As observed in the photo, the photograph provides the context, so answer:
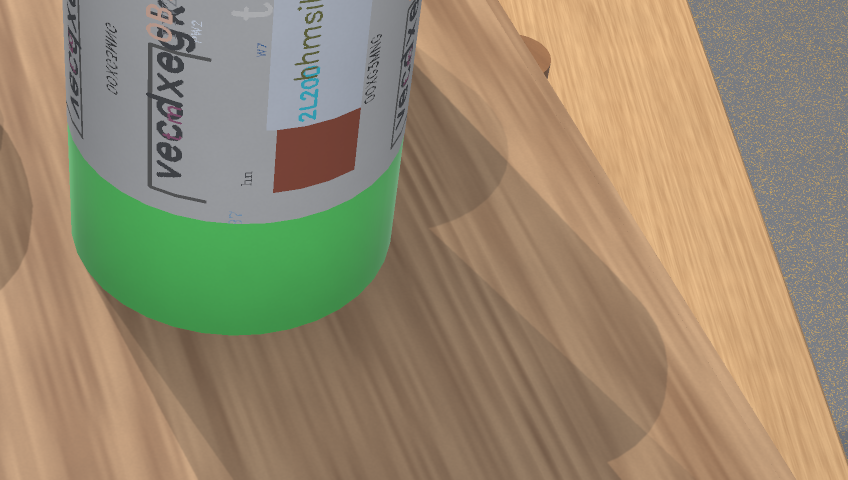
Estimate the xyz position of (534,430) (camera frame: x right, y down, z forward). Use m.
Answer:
(0.028, 0.048, 0.462)

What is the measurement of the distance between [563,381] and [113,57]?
0.143 metres

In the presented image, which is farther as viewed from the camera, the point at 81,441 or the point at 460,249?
the point at 460,249

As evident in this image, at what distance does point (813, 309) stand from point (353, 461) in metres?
1.598

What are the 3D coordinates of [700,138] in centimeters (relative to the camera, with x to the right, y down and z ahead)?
(16.8, -6.2, 111.4)

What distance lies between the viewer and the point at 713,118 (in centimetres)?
113.0

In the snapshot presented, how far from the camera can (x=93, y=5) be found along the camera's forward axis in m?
0.419

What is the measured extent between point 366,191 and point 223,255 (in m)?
0.040

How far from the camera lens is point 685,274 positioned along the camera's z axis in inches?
40.41

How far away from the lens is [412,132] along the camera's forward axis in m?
0.540

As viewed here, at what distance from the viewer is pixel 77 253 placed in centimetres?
49.0

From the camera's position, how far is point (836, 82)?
7.488ft

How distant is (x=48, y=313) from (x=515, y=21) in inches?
29.20

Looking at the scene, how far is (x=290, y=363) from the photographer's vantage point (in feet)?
1.540

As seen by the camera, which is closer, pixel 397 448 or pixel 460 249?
pixel 397 448

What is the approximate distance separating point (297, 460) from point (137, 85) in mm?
99

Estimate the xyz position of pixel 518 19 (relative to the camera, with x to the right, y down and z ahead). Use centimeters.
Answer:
(6.1, -14.2, 118.2)

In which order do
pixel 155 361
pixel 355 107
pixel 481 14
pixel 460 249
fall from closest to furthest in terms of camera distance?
1. pixel 355 107
2. pixel 155 361
3. pixel 460 249
4. pixel 481 14

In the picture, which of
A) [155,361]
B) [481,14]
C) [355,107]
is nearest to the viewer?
[355,107]

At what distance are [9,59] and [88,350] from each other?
0.120m

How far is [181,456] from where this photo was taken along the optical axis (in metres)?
0.444

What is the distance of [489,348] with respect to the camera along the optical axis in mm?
481
